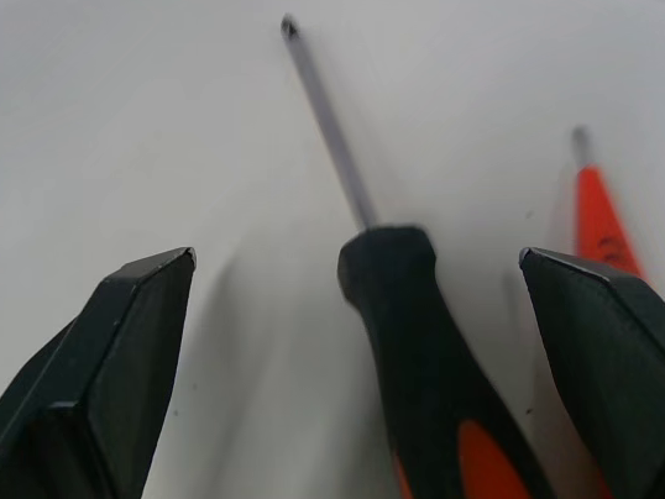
Operator: Is the separation between the spot at pixel 239,261 and the camera under 70 millimeters? Return a boolean.
Robot: False
Operator: Is the separation between the spot at pixel 459,336 and the camera under 60 millimeters? Return a boolean.
Robot: False
Operator: Is the separation between the spot at pixel 147,424 and the camera under 41 millimeters? Return a boolean.
Robot: False
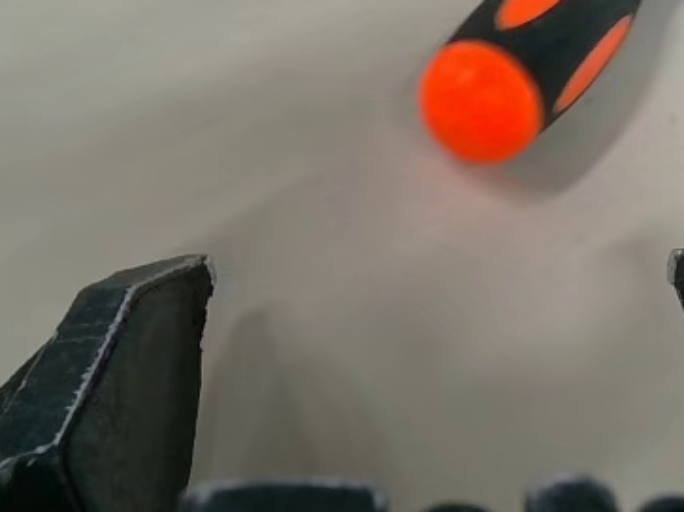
Operator: Is the separation between the screwdriver handle at 553,19 and the camera under 300 millimeters? Return a boolean.
Robot: True
Operator: Is the separation between the spot at pixel 306,108 and the camera under 200 millimeters? Return a boolean.
Robot: True
Operator: Is the separation between the spot at pixel 485,362 and the camera under 70 millimeters? Return a boolean.
Robot: False
